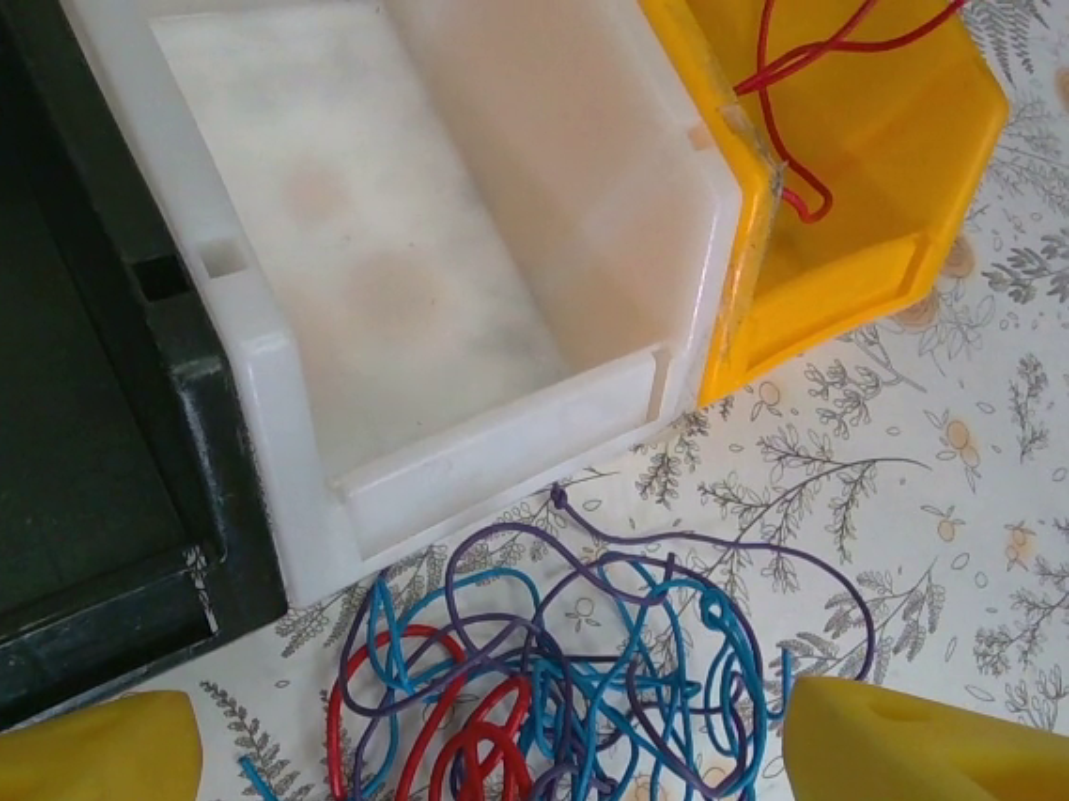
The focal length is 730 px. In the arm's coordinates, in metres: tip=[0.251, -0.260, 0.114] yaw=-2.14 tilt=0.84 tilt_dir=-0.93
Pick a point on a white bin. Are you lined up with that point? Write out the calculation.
White bin: at (453, 215)
Going straight down, the gripper lands at: (342, 708)
Gap right in the picture ≈ 0.027 m
Gap up in the picture ≈ 0.145 m
Picture right, in the arm's axes = (cos(yaw), sin(yaw)) = (cos(-2.14), sin(-2.14)) = (-0.539, -0.842)
Picture up, in the arm's axes = (-sin(yaw), cos(yaw)) = (0.842, -0.539)
Move = gap right × picture right + gap up × picture up = 0.027 × (-0.539, -0.842) + 0.145 × (0.842, -0.539) = (0.108, -0.101) m
Target = tip + move = (0.251, -0.260) + (0.108, -0.101) = (0.359, -0.361) m
Distance to move = √(0.108² + (-0.101)²) = 0.148 m
Lined up (within 0.02 m)? 0.148 ≥ 0.02, so no
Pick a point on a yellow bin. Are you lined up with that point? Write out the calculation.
Yellow bin: at (900, 126)
Going straight down, the gripper lands at: (342, 708)
Gap right in the picture ≈ 0.162 m
Gap up in the picture ≈ 0.175 m
Picture right, in the arm's axes = (cos(yaw), sin(yaw)) = (cos(-2.14), sin(-2.14)) = (-0.539, -0.842)
Picture up, in the arm's axes = (-sin(yaw), cos(yaw)) = (0.842, -0.539)
Move = gap right × picture right + gap up × picture up = 0.162 × (-0.539, -0.842) + 0.175 × (0.842, -0.539) = (0.060, -0.231) m
Target = tip + move = (0.251, -0.260) + (0.060, -0.231) = (0.311, -0.491) m
Distance to move = √(0.060² + (-0.231)²) = 0.239 m
Lined up (within 0.02 m)? 0.239 ≥ 0.02, so no
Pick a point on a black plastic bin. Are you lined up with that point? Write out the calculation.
Black plastic bin: at (68, 540)
Going straight down, the gripper lands at: (342, 708)
Gap right in the picture ≈ -0.065 m
Gap up in the picture ≈ 0.037 m
Picture right, in the arm's axes = (cos(yaw), sin(yaw)) = (cos(-2.14), sin(-2.14)) = (-0.539, -0.842)
Picture up, in the arm's axes = (-sin(yaw), cos(yaw)) = (0.842, -0.539)
Move = gap right × picture right + gap up × picture up = -0.065 × (-0.539, -0.842) + 0.037 × (0.842, -0.539) = (0.066, 0.035) m
Target = tip + move = (0.251, -0.260) + (0.066, 0.035) = (0.317, -0.225) m
Distance to move = √(0.066² + 0.035²) = 0.075 m
Lined up (within 0.02 m)? 0.075 ≥ 0.02, so no
